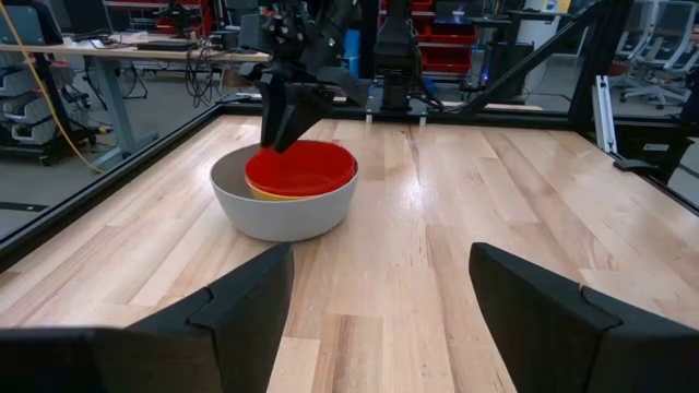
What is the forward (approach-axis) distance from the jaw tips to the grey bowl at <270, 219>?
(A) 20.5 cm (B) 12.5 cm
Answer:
A
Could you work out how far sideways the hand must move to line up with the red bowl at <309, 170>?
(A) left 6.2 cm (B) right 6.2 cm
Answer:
A
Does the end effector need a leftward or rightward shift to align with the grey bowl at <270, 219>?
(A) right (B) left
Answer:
B
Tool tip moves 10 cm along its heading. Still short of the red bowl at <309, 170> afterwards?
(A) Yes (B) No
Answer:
A
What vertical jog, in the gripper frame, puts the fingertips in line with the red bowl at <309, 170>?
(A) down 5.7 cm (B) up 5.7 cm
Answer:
A
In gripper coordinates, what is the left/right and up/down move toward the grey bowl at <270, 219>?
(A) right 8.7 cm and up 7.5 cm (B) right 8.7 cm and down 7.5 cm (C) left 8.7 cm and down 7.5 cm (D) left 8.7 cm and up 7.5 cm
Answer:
C
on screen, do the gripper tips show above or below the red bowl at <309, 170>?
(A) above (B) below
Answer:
B
